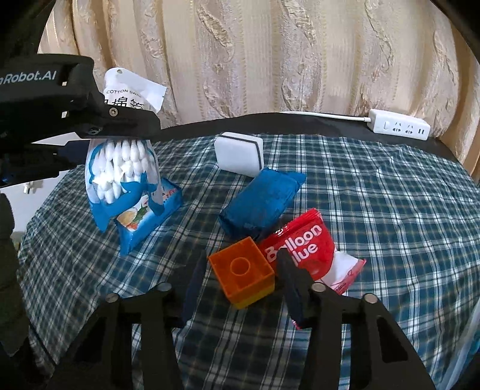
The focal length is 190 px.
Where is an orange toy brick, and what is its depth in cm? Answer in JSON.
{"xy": [245, 277], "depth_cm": 10.1}
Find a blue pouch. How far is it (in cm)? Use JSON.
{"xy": [257, 207], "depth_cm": 16.6}
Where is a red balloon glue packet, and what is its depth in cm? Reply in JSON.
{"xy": [305, 236], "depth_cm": 13.7}
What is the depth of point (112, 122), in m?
0.069
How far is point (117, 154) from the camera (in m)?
0.083
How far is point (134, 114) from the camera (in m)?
0.082
